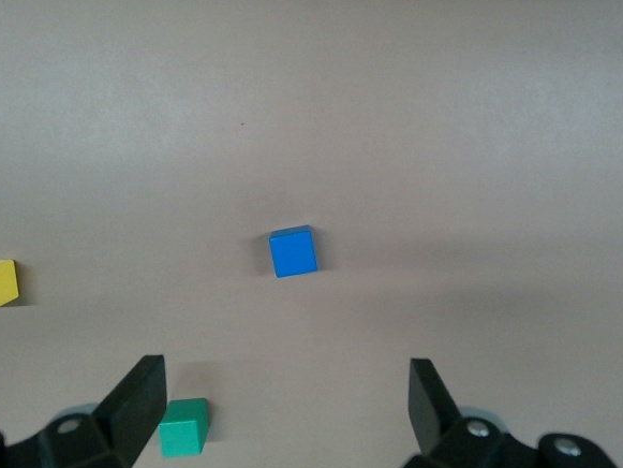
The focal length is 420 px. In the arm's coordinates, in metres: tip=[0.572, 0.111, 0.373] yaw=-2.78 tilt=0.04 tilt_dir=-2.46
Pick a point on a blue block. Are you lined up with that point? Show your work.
Blue block: at (293, 253)
Going straight down, the gripper lands at: (296, 239)
Error right in the image ≈ -0.004 m
Error up in the image ≈ -0.018 m
Image right, in the arm's axes = (cos(yaw), sin(yaw)) = (cos(-2.78), sin(-2.78)) = (-0.935, -0.354)
Image up, in the arm's axes = (-sin(yaw), cos(yaw)) = (0.354, -0.935)
Move = error right * image right + error up * image up = -0.004 * (-0.935, -0.354) + (-0.018) * (0.354, -0.935) = (-0.003, 0.018) m
New position = tip + move = (0.572, 0.111) + (-0.003, 0.018) = (0.569, 0.129) m
Length of the move = sqrt((-0.003)^2 + 0.018^2) = 0.018 m
Lined up (within 0.02 m)? 0.018 < 0.02, so yes
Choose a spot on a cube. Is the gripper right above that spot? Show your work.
Cube: at (183, 427)
Going straight down, the gripper lands at: (296, 239)
Error right in the image ≈ -0.147 m
Error up in the image ≈ -0.237 m
Image right, in the arm's axes = (cos(yaw), sin(yaw)) = (cos(-2.78), sin(-2.78)) = (-0.935, -0.354)
Image up, in the arm's axes = (-sin(yaw), cos(yaw)) = (0.354, -0.935)
Move = error right * image right + error up * image up = -0.147 * (-0.935, -0.354) + (-0.237) * (0.354, -0.935) = (0.054, 0.274) m
New position = tip + move = (0.572, 0.111) + (0.054, 0.274) = (0.626, 0.385) m
Length of the move = sqrt(0.054^2 + 0.274^2) = 0.279 m
Lined up (within 0.02 m)? 0.279 >= 0.02, so no
